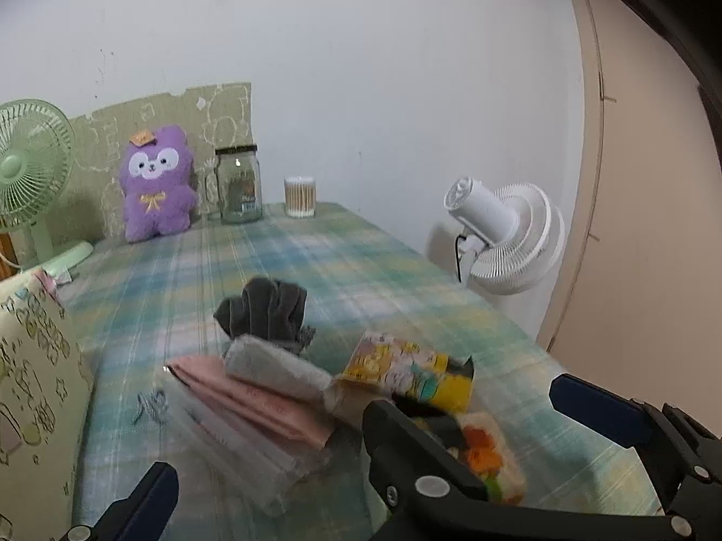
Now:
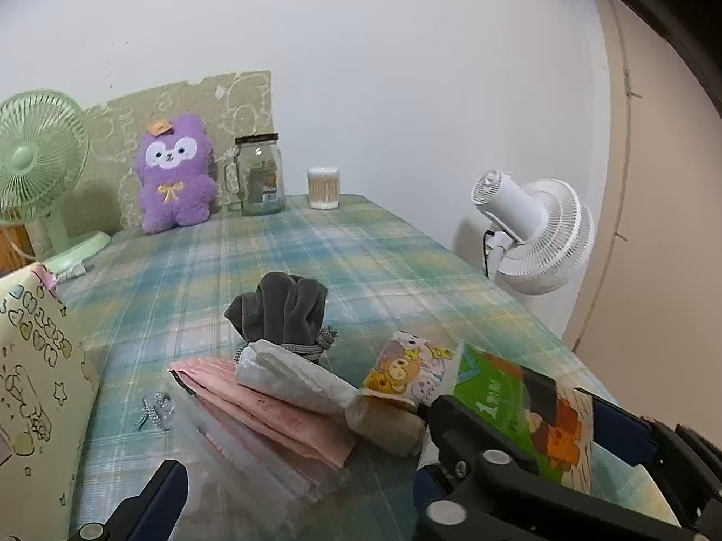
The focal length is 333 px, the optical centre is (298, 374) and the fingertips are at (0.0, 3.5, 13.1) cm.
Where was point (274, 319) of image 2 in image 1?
[259, 318]
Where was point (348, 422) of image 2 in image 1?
[326, 405]
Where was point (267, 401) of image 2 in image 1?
[254, 390]
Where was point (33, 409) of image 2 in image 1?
[39, 402]
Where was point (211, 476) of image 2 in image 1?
[205, 461]
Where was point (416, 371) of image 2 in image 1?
[388, 364]
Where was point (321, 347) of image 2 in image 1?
[302, 344]
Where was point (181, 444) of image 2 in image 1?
[175, 434]
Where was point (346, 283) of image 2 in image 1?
[322, 287]
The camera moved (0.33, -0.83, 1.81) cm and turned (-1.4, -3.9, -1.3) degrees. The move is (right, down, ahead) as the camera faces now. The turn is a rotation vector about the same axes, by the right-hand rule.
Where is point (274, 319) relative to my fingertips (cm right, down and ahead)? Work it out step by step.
In image 1: (259, 318)
Lens distortion: too large to triangulate
Depth ≈ 17.2 cm
Right of the camera = (x − centre x) × depth ÷ focal length = (274 − 298) × 17.2 ÷ 333 = -1.2 cm
Down from the camera = (y − centre y) × depth ÷ focal length = (319 − 374) × 17.2 ÷ 333 = -2.8 cm
From the fingertips = (right, down, depth) − fingertips = (-1.2, -2.8, 17.2) − (0.0, 3.5, 13.1) = (-1.2, -6.3, 4.1) cm
Between the fingers? no
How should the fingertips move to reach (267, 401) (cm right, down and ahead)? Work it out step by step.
In image 1: (254, 390)
Lens distortion: small
With the camera's turn undone = (254, 390) rotated by (1.4, 3.9, 1.3) degrees = (277, 381)
Disparity in y = 381 − 401 = -20 px
Pixels from centre = 381 − 374 = 7 px
Depth = (focal length × move down − pixels from centre × move ahead) ÷ disparity = (333 × (-0.83) − 7 × 1.81) ÷ (-20) = (-276.39 − 12.67) ÷ (-20) = -289.06 ÷ (-20) = 14.5 cm
Right of the camera = (x − centre x) × depth ÷ focal length = (267 − 298) × 14.5 ÷ 333 = -1.3 cm
Down from the camera = (y − centre y) × depth ÷ focal length = (401 − 374) × 14.5 ÷ 333 = 1.2 cm
From the fingertips = (right, down, depth) − fingertips = (-1.3, 1.2, 14.5) − (0.0, 3.5, 13.1) = (-1.3, -2.3, 1.4) cm
Between the fingers? no
